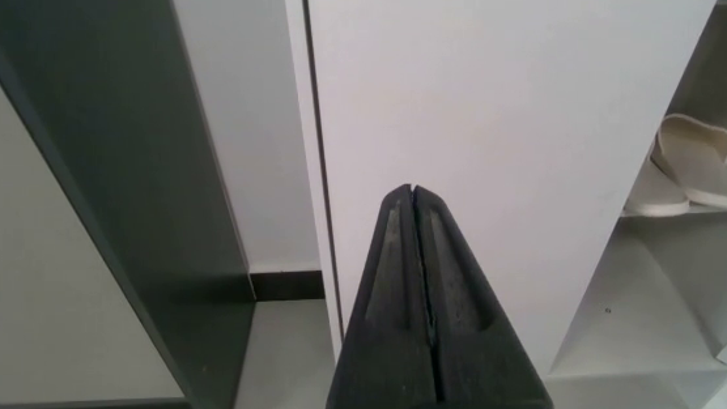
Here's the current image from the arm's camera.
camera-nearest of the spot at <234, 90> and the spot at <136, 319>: spot at <136, 319>
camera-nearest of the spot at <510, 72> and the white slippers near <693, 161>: spot at <510, 72>
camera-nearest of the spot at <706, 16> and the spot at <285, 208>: spot at <706, 16>
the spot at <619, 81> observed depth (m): 0.280
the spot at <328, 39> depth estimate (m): 0.260
